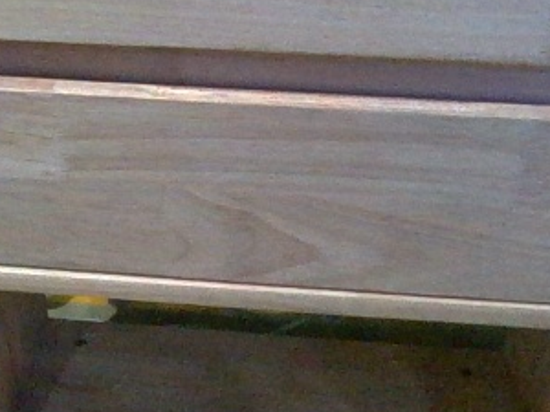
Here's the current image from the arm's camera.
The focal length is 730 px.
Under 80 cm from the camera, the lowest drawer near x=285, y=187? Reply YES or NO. YES
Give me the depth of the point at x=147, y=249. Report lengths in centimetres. 44.8 cm
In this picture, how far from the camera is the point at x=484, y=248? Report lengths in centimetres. 44.2 cm
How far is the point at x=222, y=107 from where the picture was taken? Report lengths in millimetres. 388 mm
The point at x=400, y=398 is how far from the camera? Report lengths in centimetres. 78.8 cm
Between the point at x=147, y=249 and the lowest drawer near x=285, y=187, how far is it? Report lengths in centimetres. 9.6 cm
